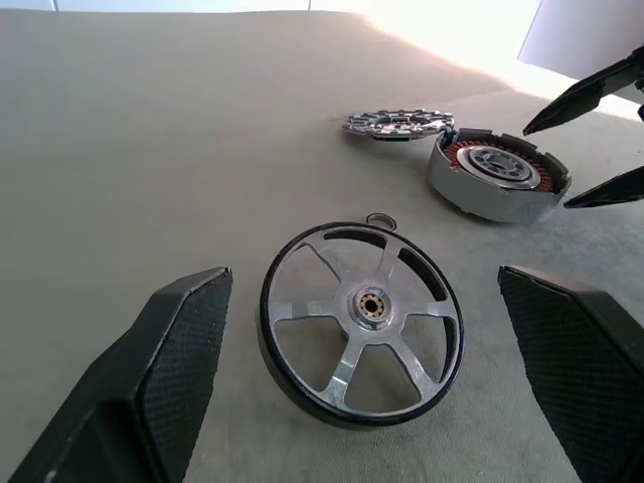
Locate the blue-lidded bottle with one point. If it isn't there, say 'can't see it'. can't see it
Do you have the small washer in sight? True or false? True.
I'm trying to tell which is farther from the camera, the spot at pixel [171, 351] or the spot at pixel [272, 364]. The spot at pixel [272, 364].
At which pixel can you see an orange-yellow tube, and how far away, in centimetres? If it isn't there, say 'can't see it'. can't see it
